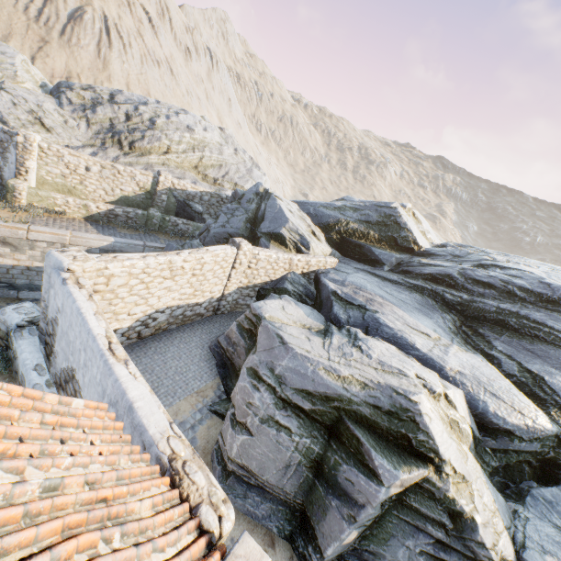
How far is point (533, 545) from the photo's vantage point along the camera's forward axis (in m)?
6.49

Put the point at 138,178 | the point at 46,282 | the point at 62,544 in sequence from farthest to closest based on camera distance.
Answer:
1. the point at 138,178
2. the point at 46,282
3. the point at 62,544

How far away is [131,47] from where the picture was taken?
44.8 meters

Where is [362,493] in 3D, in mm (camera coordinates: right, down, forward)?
(1490, 3898, 5385)

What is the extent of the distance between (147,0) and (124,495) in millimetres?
84452

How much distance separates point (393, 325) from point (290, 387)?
5544 mm

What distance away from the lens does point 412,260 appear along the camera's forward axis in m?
16.5

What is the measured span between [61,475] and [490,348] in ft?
42.1

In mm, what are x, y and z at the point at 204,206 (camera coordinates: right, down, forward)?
(-4935, -4804, 18902)

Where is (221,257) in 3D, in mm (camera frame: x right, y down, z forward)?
(-2107, -823, 10457)

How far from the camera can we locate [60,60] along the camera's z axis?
1427 inches

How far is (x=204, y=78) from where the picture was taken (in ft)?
225

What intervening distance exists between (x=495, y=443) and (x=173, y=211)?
59.6 ft

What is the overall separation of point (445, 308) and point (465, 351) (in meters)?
3.07

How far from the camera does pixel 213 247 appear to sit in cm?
1025

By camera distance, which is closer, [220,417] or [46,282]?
[46,282]

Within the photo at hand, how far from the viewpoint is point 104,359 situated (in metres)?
4.61

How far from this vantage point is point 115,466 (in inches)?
114

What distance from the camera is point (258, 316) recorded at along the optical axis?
28.8 feet

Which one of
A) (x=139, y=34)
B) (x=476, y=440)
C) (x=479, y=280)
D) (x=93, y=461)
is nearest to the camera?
(x=93, y=461)

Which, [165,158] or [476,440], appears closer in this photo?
[476,440]

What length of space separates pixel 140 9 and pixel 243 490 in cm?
7243

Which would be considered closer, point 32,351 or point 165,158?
point 32,351
